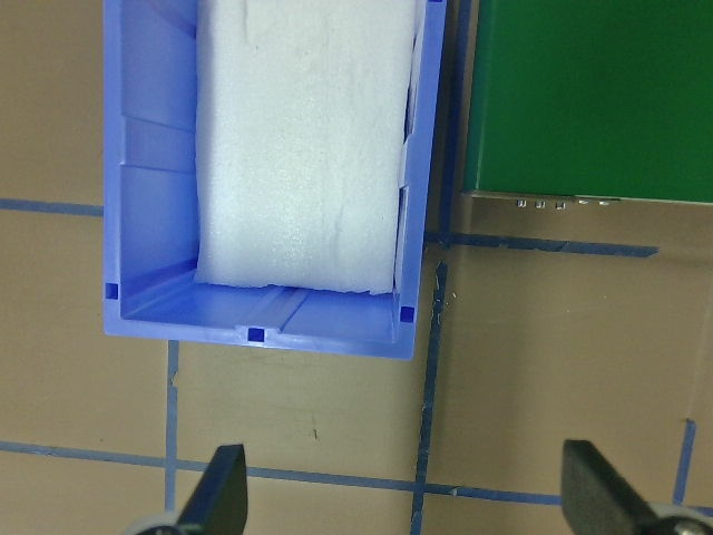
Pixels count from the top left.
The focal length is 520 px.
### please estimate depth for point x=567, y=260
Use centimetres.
45.0 centimetres.

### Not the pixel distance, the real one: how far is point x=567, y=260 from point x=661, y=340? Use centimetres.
11.2 centimetres.

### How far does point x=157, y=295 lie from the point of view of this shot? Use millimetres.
379 millimetres.

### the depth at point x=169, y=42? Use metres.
0.373 metres.

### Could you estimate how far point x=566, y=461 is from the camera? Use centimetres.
14.1 centimetres.

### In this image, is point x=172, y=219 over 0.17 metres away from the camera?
Yep.

